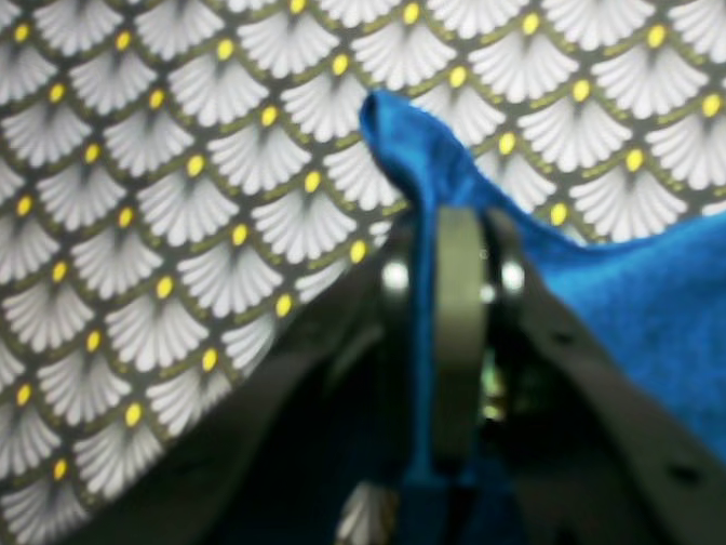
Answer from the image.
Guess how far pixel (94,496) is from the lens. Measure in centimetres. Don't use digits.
nineteen centimetres
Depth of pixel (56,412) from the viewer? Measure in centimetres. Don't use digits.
twenty centimetres
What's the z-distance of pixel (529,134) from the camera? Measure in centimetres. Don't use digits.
eighteen centimetres
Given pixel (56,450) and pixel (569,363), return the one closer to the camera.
pixel (569,363)
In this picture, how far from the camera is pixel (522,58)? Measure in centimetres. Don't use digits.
eighteen centimetres
